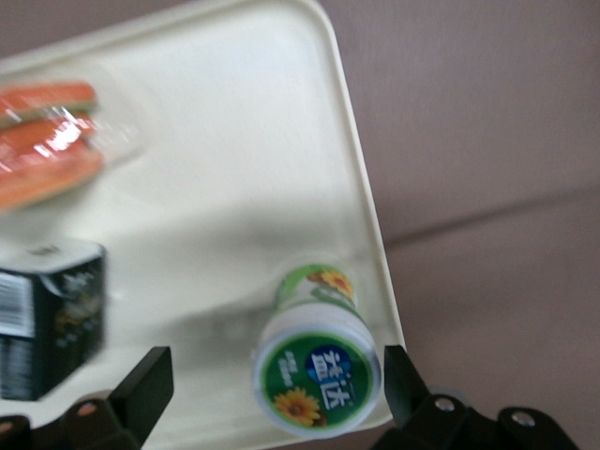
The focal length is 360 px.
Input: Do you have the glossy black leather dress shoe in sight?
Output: no
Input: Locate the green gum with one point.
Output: (317,362)
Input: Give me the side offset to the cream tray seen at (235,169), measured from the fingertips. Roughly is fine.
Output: left by 3 centimeters
